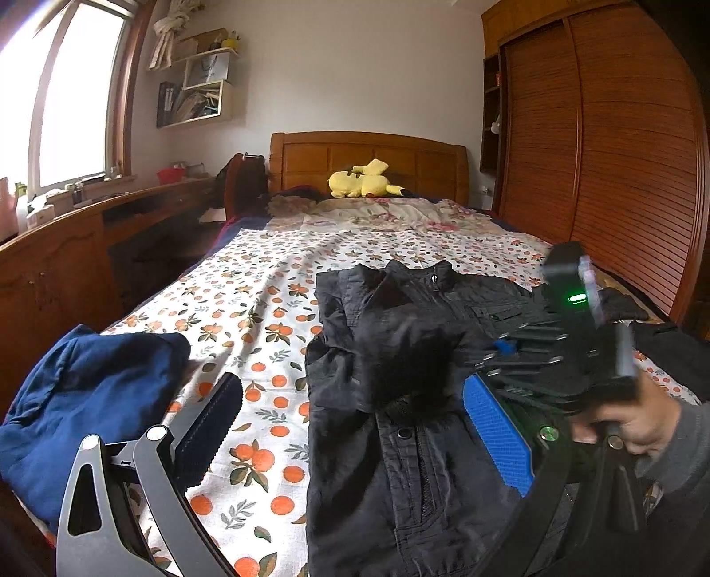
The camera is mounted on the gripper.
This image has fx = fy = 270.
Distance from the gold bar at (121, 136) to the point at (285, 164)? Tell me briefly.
I can't answer that: there isn't a gold bar in the photo.
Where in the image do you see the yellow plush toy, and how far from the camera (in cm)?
(364, 180), 165.1 centimeters
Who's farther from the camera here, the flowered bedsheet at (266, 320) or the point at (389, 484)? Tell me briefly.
My answer is the flowered bedsheet at (266, 320).
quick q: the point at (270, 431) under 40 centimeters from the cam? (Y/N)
Y
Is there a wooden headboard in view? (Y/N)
Y
